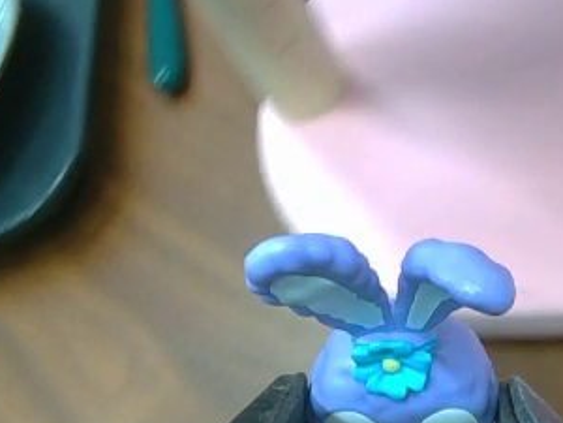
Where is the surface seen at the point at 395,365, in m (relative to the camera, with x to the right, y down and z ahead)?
(0.019, 0.026, 0.121)

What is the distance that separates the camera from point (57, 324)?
29.9 cm

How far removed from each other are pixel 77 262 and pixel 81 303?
20 mm

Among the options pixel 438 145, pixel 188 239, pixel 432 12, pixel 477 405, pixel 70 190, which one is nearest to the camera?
pixel 477 405

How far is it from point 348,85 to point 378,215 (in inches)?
2.14

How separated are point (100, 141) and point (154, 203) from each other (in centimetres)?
5.0

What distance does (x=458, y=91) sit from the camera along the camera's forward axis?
0.240m

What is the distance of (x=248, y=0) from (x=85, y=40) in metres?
0.142

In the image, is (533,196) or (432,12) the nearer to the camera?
(533,196)

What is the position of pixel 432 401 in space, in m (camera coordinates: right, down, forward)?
(0.025, 0.032, 0.119)

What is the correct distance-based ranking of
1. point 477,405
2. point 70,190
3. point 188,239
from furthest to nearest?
point 70,190 > point 188,239 > point 477,405

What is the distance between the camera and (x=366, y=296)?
0.114 m

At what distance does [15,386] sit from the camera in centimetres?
29.1

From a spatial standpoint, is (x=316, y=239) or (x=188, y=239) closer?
(x=316, y=239)

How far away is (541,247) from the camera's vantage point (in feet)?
0.658

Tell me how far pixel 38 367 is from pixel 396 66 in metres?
0.173

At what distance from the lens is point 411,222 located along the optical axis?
0.729 feet

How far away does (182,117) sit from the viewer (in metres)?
0.330

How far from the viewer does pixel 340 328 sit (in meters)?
0.124

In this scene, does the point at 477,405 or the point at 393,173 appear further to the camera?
the point at 393,173

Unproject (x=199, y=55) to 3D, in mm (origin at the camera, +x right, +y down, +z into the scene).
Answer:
(-34, -68, 346)

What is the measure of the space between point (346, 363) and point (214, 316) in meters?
0.148

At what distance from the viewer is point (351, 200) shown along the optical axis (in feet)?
0.773
